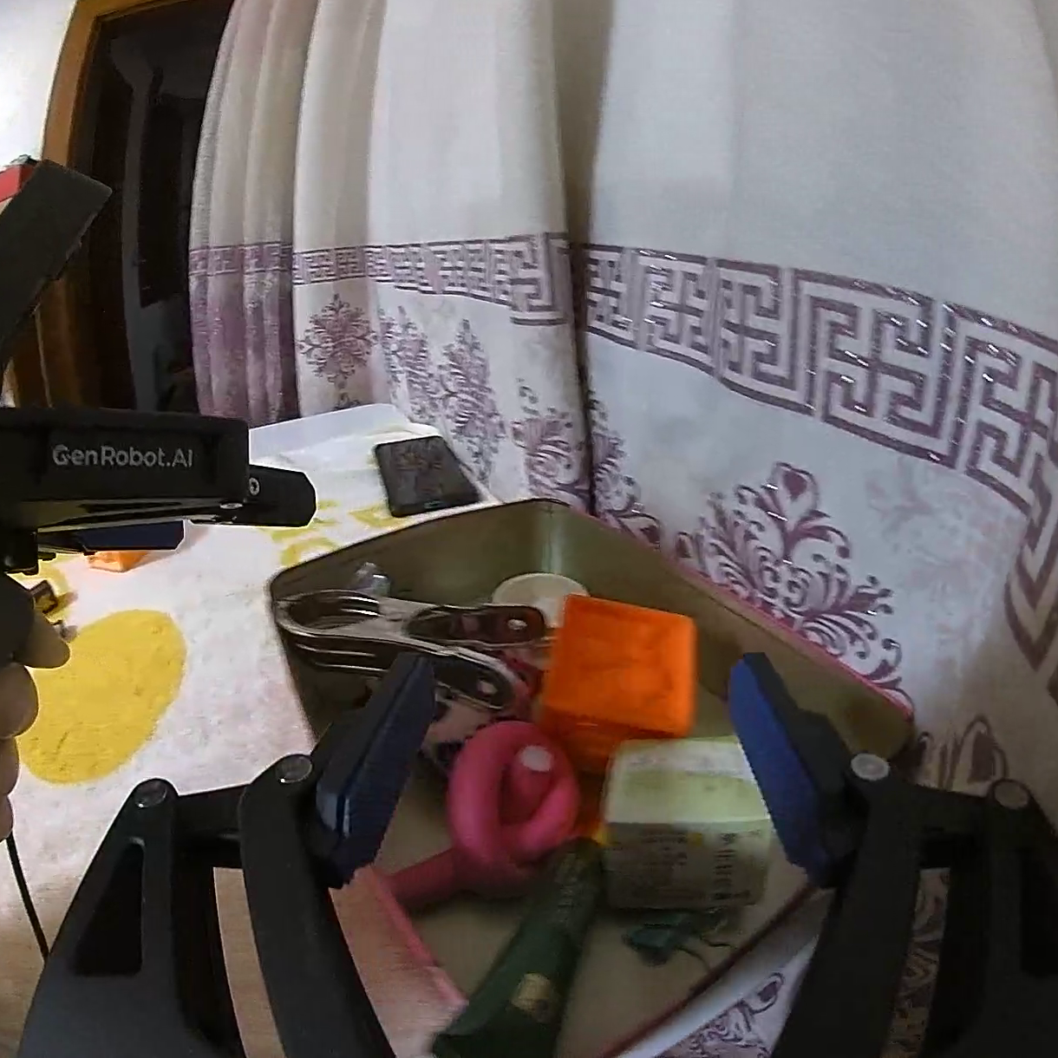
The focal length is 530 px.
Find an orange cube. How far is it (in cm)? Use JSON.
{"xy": [622, 682], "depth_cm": 18.5}
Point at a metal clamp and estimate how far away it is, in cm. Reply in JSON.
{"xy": [409, 638], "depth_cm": 19.2}
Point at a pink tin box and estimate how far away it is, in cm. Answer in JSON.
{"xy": [539, 525], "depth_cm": 32.0}
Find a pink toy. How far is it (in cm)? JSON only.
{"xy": [509, 794], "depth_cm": 15.7}
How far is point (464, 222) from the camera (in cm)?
37.2
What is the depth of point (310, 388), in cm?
72.1
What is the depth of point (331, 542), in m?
0.372
